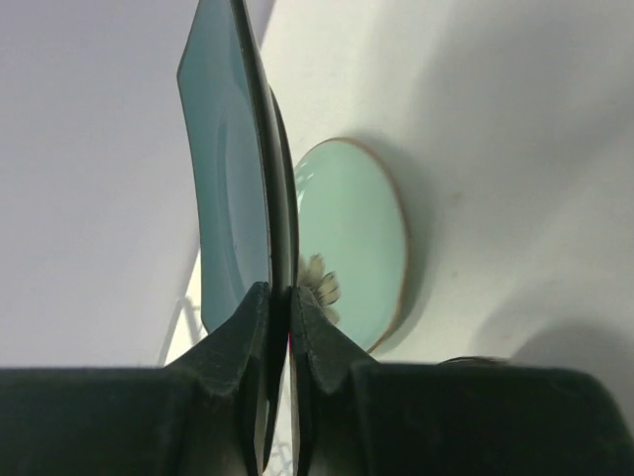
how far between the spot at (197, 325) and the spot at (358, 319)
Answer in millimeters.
479 mm
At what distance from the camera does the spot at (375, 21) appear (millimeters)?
379 mm
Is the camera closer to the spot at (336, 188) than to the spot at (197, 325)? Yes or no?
Yes
